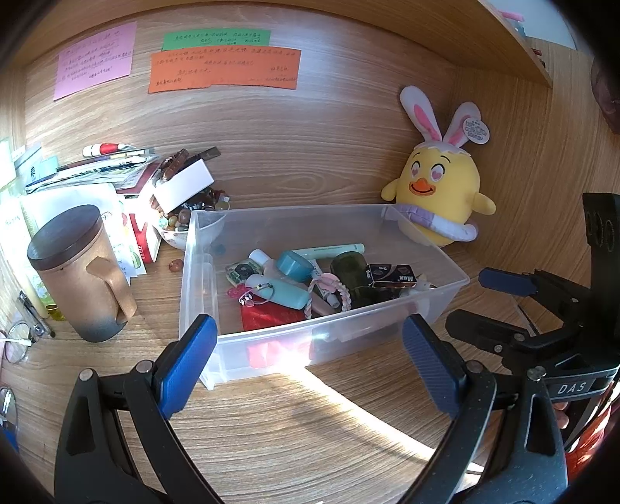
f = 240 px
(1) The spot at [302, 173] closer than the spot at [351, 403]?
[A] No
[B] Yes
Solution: [A]
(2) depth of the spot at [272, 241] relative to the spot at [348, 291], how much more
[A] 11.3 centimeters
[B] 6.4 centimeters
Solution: [B]
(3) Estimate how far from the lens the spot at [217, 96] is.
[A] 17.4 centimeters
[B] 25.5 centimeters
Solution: [B]
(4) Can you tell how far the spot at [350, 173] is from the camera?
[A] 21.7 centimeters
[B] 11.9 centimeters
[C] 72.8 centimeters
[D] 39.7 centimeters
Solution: [D]
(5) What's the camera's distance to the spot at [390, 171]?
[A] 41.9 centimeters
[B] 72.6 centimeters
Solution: [A]
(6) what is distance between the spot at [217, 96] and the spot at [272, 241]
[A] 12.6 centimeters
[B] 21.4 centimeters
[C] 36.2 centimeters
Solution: [B]
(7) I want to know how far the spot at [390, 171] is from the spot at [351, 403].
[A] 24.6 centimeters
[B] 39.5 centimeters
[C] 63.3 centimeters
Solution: [B]
